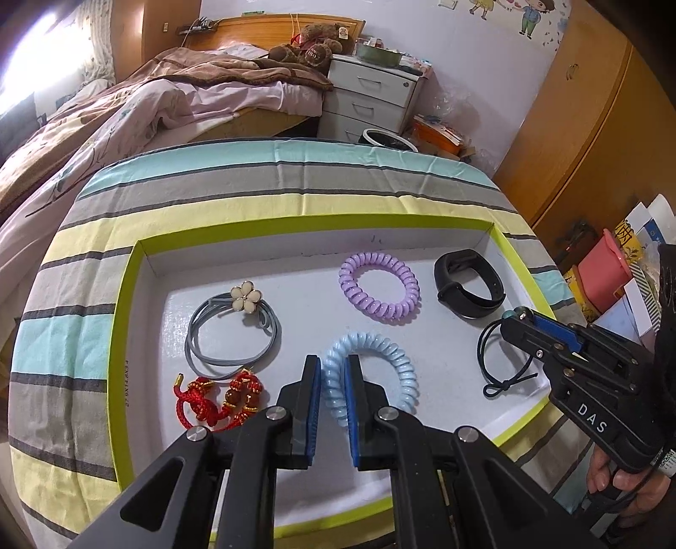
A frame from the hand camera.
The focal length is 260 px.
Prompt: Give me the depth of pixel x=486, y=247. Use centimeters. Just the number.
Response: 21.0

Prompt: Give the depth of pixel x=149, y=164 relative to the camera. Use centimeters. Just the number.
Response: 20.6

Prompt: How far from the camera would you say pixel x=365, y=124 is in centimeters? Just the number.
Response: 100.9

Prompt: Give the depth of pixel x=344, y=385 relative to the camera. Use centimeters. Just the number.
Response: 12.4

